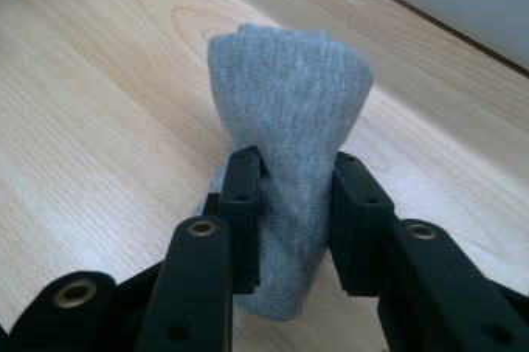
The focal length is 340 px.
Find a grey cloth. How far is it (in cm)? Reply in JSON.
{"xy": [292, 82], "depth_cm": 7.8}
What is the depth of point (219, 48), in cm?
8.7
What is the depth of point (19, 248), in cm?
12.7
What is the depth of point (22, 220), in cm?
13.1
